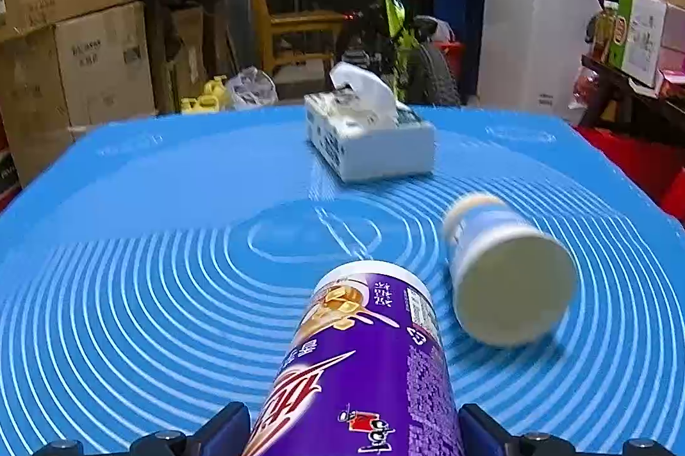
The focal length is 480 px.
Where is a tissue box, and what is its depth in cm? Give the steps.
Position in the image: (368, 139)
Edges: (334, 173), (399, 101)
Span in the image = √((399 − 334)² + (173 − 101)²) = 97 px
Physical span ≈ 8.5 cm
Depth = focal length × physical span / span in the image = 480 × 8.5 / 97 = 42.1 cm
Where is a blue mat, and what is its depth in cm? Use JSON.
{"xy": [131, 264], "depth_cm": 32.0}
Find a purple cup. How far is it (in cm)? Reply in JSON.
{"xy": [361, 385], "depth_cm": 12.2}
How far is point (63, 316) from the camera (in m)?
0.275
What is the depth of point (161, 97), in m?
1.267
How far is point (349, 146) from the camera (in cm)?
38.9
